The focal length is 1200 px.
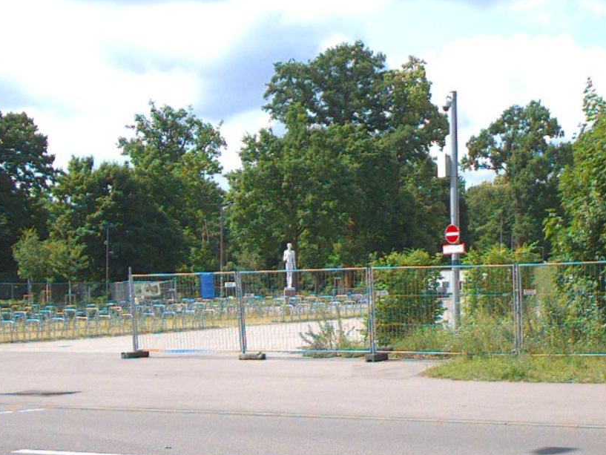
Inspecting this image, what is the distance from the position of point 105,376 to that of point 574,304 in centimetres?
1000

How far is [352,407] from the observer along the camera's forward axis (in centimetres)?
1786

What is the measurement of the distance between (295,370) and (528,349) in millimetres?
4815

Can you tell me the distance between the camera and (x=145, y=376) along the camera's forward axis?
24349 mm

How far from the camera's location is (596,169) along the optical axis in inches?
1031

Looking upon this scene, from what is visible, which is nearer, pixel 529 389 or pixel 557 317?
pixel 529 389

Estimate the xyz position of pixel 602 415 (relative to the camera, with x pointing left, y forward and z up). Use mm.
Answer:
(-4073, 16019, -2422)

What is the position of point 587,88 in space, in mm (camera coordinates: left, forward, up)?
(-6530, 27470, 3040)

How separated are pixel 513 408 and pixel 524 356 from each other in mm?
4990

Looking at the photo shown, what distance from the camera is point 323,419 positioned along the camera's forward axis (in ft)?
54.0

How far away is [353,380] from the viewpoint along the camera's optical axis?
72.2ft

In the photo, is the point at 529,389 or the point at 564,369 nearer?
the point at 529,389

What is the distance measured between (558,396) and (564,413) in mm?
1863

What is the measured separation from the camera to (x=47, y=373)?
2604 centimetres

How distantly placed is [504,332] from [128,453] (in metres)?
14.4

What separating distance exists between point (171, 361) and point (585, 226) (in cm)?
1012

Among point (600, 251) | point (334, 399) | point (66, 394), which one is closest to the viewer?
point (334, 399)

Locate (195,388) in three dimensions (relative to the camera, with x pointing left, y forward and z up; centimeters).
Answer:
(195, 2182, -280)

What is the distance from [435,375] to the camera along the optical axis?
22374 millimetres

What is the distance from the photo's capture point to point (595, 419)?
15588 millimetres

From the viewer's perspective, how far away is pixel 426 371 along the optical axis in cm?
2305

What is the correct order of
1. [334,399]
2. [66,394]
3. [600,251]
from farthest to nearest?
1. [600,251]
2. [66,394]
3. [334,399]
